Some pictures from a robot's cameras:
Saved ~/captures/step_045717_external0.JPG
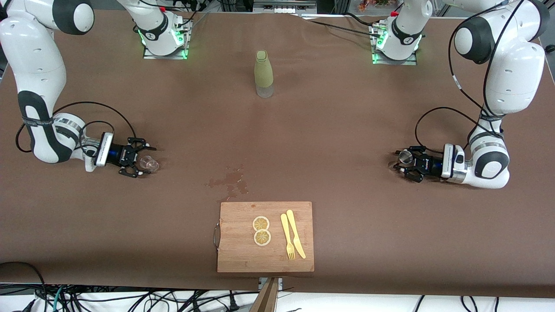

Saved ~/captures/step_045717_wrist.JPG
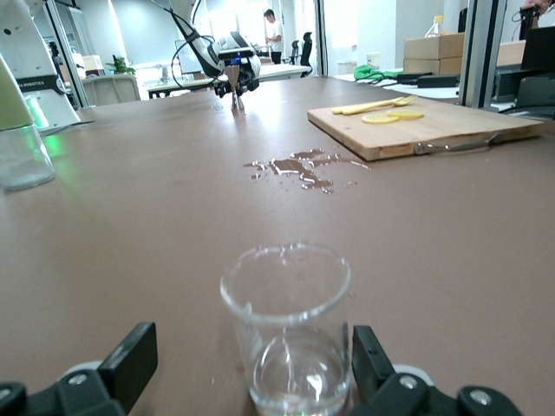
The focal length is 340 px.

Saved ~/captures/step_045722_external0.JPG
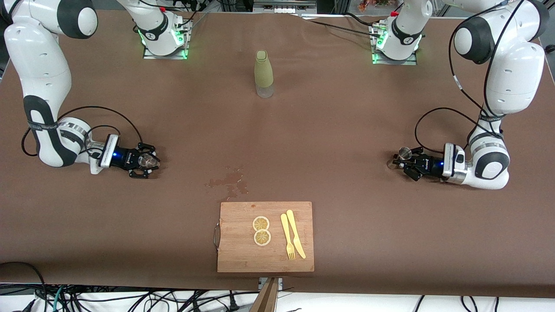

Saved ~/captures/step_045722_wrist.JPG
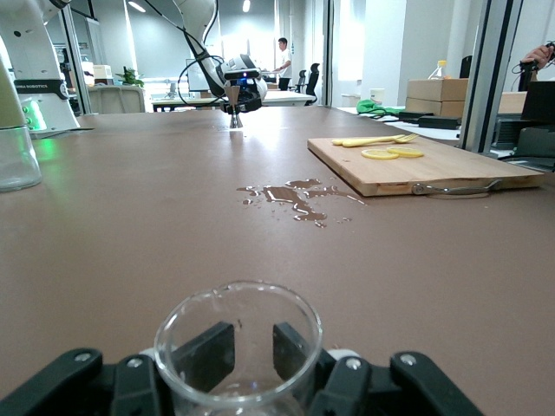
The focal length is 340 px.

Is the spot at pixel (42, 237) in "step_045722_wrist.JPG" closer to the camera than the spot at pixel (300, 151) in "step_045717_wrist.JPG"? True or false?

true

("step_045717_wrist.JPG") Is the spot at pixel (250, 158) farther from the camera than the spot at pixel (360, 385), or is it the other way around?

spot at pixel (250, 158)

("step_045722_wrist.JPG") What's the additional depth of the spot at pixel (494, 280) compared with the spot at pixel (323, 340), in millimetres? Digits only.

51

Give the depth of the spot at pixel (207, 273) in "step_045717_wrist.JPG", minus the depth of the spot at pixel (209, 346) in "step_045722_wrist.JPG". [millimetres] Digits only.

111

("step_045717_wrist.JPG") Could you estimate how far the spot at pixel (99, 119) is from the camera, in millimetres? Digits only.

1112

